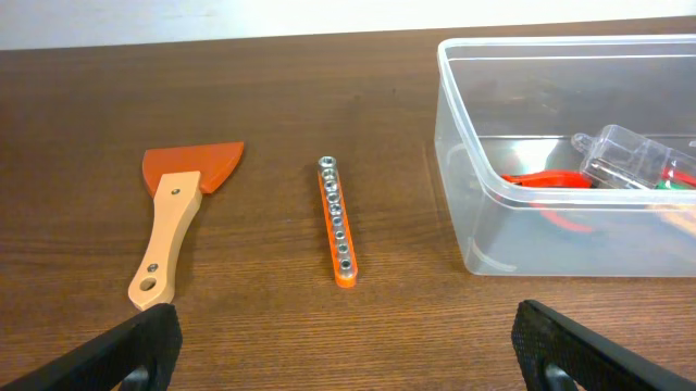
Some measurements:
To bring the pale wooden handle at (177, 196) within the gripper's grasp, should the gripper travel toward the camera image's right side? no
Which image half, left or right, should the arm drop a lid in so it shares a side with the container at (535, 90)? right
